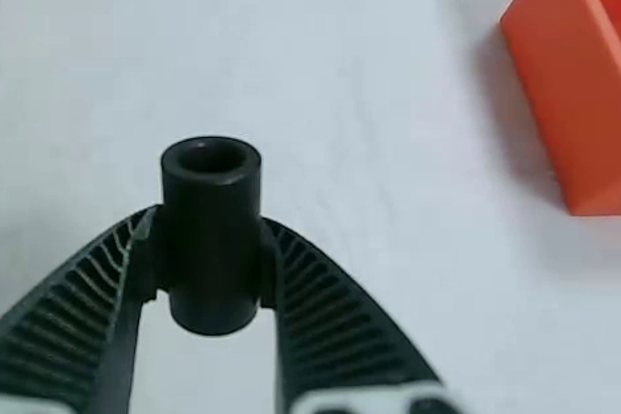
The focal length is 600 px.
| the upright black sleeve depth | 11.6 centimetres |
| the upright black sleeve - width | 2.2 centimetres |
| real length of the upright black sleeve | 4.4 centimetres |
